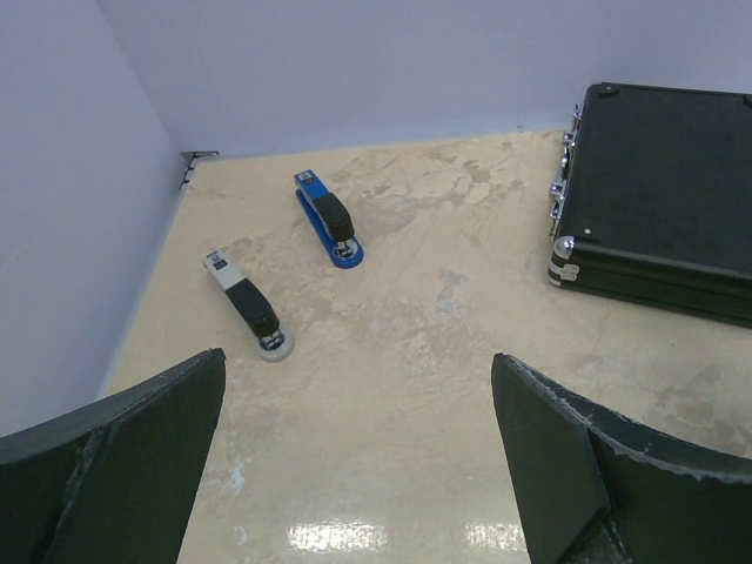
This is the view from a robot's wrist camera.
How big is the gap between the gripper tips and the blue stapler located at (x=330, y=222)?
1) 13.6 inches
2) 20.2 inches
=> 1
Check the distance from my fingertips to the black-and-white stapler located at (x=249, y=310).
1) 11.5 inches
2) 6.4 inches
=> 1
